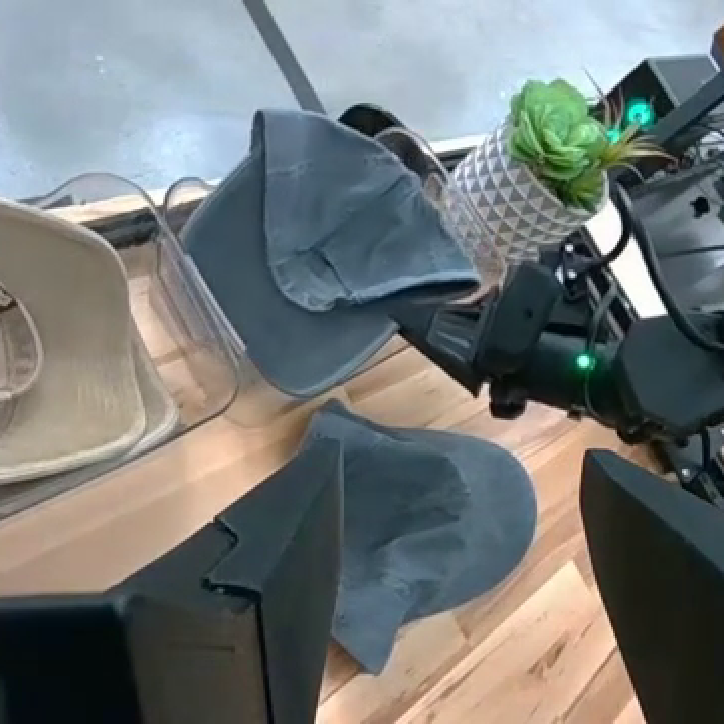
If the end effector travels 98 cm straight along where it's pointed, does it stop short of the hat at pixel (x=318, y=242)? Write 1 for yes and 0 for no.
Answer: 0
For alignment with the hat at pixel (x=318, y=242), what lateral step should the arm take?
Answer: left 3.9 in
